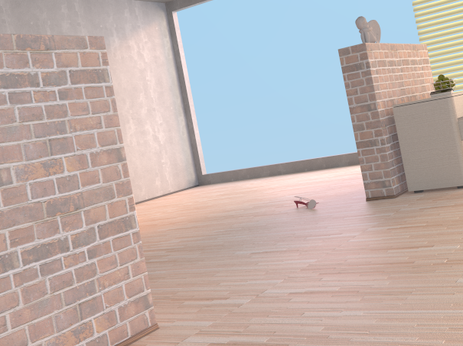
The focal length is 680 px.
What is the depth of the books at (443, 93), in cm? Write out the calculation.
Endpoints: (430, 95), (454, 91)
True size: about 17.2 cm
Size in pixels = sqrt((454 - 430)^2 + (95 - 91)^2) = 24 px
Depth = focal length * true size / size in pixels = 680 * 17.2 / 24 = 487.3 cm
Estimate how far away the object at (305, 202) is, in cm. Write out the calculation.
Endpoints: (293, 201), (317, 203)
True size: about 17.1 cm
Size in pixels = sqrt((317 - 293)^2 + (203 - 201)^2) = 24 px
Depth = focal length * true size / size in pixels = 680 * 17.1 / 24 = 484.5 cm
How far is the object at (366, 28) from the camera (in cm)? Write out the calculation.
Endpoints: (362, 16), (362, 43)
True size: about 19.4 cm
Size in pixels = 43 - 16 = 27 px
Depth = focal length * true size / size in pixels = 680 * 19.4 / 27 = 488.6 cm
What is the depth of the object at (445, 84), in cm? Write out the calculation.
Endpoints: (433, 87), (455, 83)
True size: about 16.4 cm
Size in pixels = sqrt((455 - 433)^2 + (87 - 83)^2) = 22 px
Depth = focal length * true size / size in pixels = 680 * 16.4 / 22 = 506.9 cm
